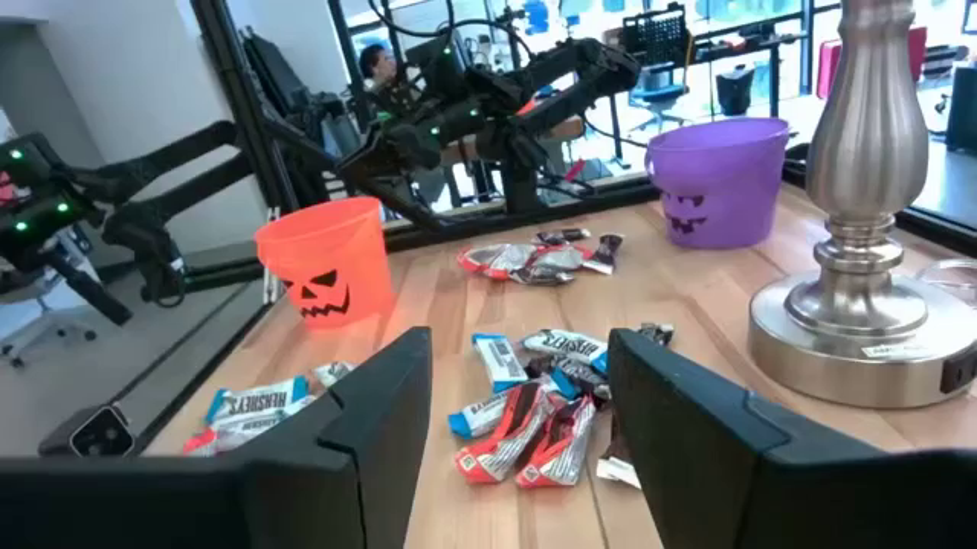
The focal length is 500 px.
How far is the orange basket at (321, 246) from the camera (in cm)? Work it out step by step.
Real size ~ 12.1 cm
Opposite edges: (276, 275), (385, 254)
Size in pixels = sqrt((385 - 276)**2 + (275 - 254)**2) = 111 px
Distance from the camera = focal length * real size / size in pixels = 500 * 12.1 / 111 = 54.5 cm
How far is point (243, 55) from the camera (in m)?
0.689
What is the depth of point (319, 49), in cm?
374.7
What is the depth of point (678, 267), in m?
0.514
